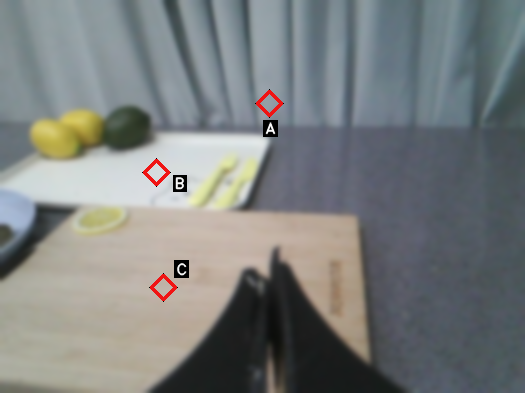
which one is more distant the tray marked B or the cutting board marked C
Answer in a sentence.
Of the tray marked B and the cutting board marked C, the more remote from the camera is the tray.
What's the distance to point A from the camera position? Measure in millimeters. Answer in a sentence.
The z-distance from the camera to point A is 768 millimetres.
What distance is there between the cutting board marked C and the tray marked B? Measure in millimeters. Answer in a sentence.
The cutting board marked C and the tray marked B are 282 millimetres apart.
